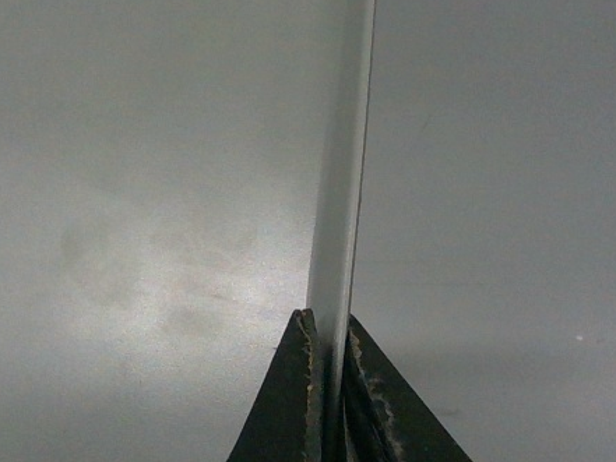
So how far away from us is the spot at pixel [113, 373] in this picture? Use a full sentence.
The scene depth at the spot at pixel [113, 373] is 11.5 cm.
Could you estimate how far the spot at pixel [44, 250] is from the camera? Use a full sentence.
The scene depth at the spot at pixel [44, 250] is 11.9 cm.
In this picture, how far from the camera is the spot at pixel [273, 314]? Use a full sentence.
The distance from the camera to the spot at pixel [273, 314] is 11.1 cm.
closest to cam between the spot at pixel [187, 134] and the spot at pixel [281, 351]? Use a full sentence.
Between the spot at pixel [187, 134] and the spot at pixel [281, 351], the one closer to the camera is the spot at pixel [281, 351].
